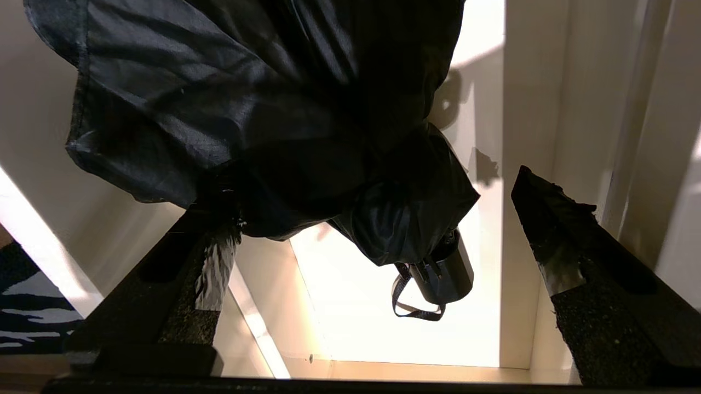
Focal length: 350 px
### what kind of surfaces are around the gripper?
plain white panels, brightly lit in places

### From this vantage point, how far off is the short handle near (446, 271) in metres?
0.216

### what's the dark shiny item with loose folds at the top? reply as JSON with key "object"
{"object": "folded umbrella"}

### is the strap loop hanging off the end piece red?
no, it's black

